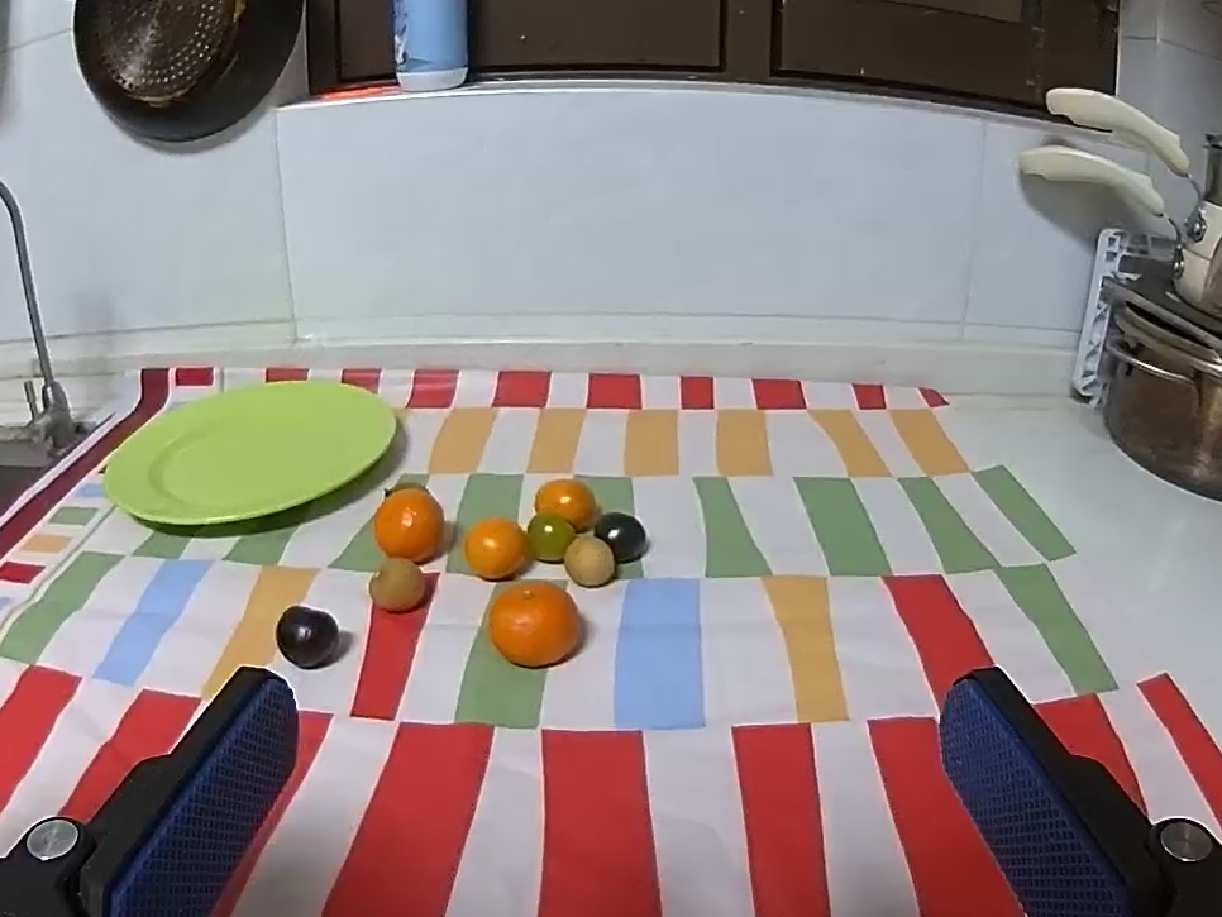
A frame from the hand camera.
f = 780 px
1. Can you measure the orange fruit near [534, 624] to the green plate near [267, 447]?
30.8 centimetres.
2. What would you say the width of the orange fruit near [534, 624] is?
4.3 centimetres.
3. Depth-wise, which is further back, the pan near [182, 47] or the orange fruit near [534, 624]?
The pan.
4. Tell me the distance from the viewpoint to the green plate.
53.7 centimetres.
